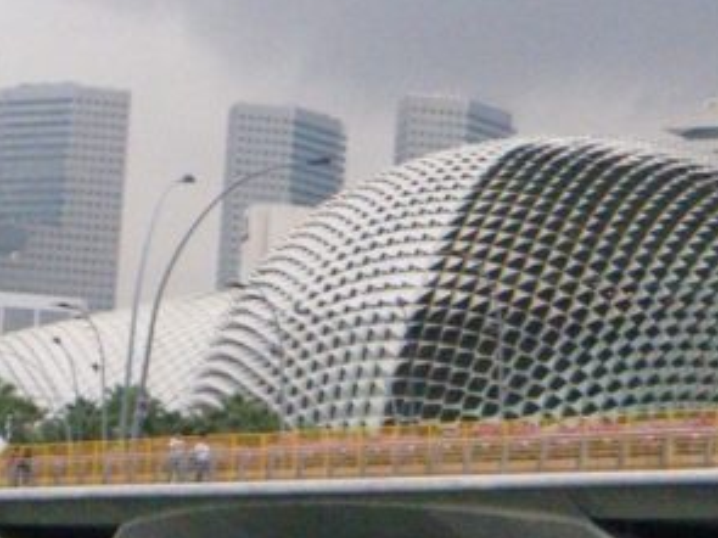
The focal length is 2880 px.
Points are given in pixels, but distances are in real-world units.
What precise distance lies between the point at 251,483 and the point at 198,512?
3298 millimetres

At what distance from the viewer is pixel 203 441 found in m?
63.6

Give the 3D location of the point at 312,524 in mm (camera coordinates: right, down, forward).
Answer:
(-931, 5196, 58774)

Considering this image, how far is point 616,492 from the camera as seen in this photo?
50240 mm

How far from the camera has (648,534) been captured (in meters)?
53.2

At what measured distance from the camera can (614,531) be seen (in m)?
52.1

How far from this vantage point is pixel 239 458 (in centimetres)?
5996

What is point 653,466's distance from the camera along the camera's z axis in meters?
49.5

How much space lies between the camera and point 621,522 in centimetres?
5232

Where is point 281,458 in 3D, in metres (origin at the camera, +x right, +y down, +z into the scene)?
(-1.56, 3.83, 58.32)

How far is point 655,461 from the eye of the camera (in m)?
49.5

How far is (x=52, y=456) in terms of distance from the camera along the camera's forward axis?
224ft

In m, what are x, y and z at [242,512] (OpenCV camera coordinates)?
(-2.40, 5.02, 59.80)
